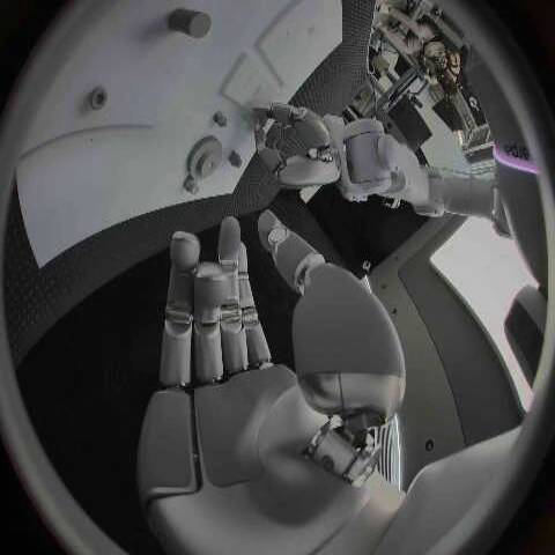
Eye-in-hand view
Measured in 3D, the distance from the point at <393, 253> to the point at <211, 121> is 2.8 m.
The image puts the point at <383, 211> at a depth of 2.0 m.
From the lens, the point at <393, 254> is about 2.1 m away.
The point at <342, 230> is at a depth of 2.4 m.
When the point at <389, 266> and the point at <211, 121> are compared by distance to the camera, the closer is the point at <211, 121>.
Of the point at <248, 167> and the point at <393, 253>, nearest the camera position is the point at <248, 167>.
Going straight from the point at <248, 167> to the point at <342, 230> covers 2.5 m.
